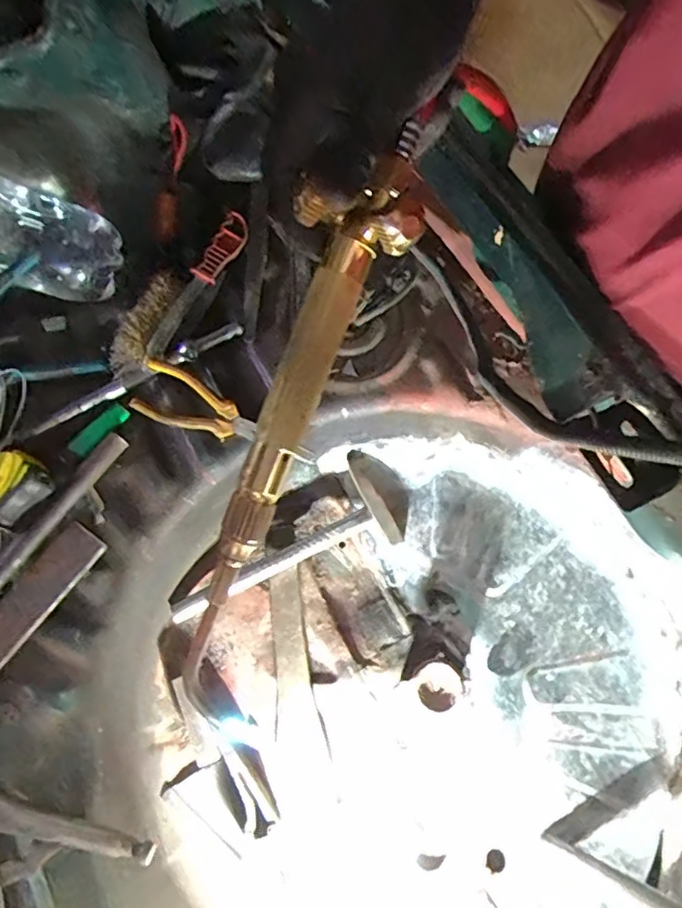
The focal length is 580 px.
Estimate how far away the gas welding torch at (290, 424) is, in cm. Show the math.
Edges: (415, 177), (183, 673)
Actual span parallel to the image plane ~ 30.0 cm
Span in the image = sqrt((415 - 183)**2 + (673 - 177)**2) = 548 px
Distance from the camera = focal length * actual span / span in the image = 580 * 30.0 / 548 = 31.8 cm
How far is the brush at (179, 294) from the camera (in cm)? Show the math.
Edges: (236, 211), (114, 375)
Actual span parallel to the image plane ~ 22.4 cm
Span in the image = sqrt((236 - 114)**2 + (375 - 211)**2) = 204 px
Distance from the camera = focal length * actual span / span in the image = 580 * 22.4 / 204 = 63.7 cm
